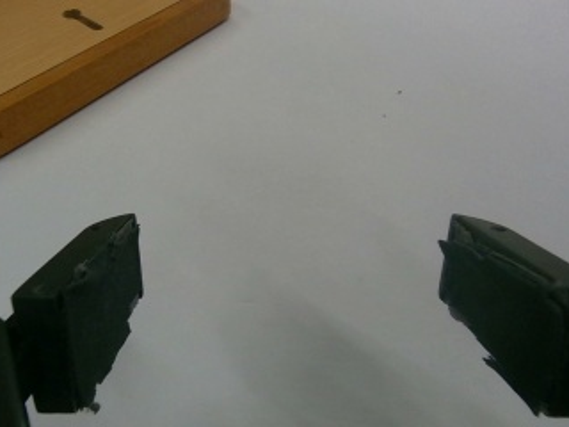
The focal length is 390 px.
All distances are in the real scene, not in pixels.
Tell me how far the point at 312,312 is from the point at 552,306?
0.08 m

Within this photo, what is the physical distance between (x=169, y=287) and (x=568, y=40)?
0.971 ft

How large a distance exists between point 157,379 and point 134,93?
0.471ft

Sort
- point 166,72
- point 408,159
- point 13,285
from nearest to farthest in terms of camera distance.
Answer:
point 13,285 < point 408,159 < point 166,72

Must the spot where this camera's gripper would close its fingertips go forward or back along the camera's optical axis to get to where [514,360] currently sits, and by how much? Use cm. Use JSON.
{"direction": "back", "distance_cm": 3.7}

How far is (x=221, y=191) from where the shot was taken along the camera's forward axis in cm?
16.7

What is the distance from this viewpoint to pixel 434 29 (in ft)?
0.85

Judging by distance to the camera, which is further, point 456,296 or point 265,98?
point 265,98

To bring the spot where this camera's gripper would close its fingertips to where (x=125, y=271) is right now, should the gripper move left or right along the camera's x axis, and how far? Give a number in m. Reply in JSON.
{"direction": "left", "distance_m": 0.036}

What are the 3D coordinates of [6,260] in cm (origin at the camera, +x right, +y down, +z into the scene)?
(-10.6, 1.8, 13.9)

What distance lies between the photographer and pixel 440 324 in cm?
14.4

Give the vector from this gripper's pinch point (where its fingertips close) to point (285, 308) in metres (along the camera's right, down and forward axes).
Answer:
(-0.001, 0.028, 0.028)

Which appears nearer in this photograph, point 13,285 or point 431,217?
point 13,285

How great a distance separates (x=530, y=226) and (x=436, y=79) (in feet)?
0.33

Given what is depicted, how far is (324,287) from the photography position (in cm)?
14.7

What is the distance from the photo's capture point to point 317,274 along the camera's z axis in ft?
0.49

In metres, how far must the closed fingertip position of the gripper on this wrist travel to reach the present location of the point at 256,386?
0.05

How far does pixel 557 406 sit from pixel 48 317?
0.284 ft

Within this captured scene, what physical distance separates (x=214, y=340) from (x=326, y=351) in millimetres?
39

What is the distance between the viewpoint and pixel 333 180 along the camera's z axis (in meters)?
0.18

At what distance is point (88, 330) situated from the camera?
67 millimetres

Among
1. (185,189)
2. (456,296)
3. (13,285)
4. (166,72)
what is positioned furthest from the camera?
(166,72)

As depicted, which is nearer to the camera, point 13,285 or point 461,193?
point 13,285

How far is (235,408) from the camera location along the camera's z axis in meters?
0.12

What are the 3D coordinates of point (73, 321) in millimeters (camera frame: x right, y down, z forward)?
(-35, 18, 62)

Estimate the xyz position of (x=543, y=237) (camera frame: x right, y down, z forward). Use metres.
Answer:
(0.109, 0.010, 0.171)

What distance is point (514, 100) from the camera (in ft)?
0.73
